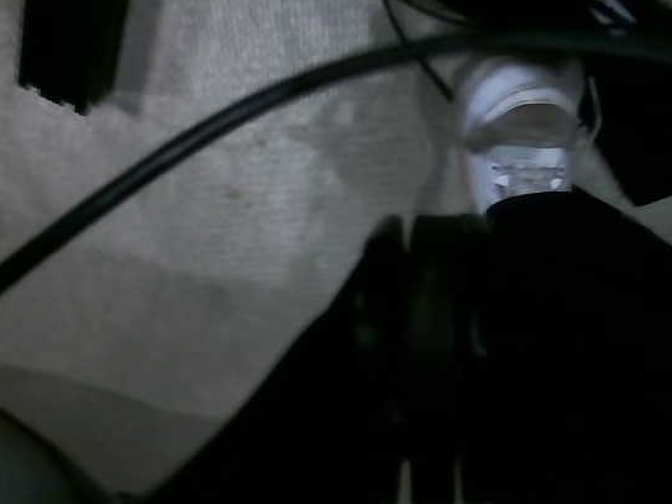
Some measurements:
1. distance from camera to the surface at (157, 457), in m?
0.778 meters.
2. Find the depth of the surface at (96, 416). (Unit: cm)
76.0 centimeters.
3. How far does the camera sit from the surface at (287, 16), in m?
0.495 meters.
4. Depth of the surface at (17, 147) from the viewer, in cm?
60.3 centimeters.
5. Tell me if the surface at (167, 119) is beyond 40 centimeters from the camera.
Yes.
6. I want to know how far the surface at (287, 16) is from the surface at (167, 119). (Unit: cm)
12.6 centimeters.
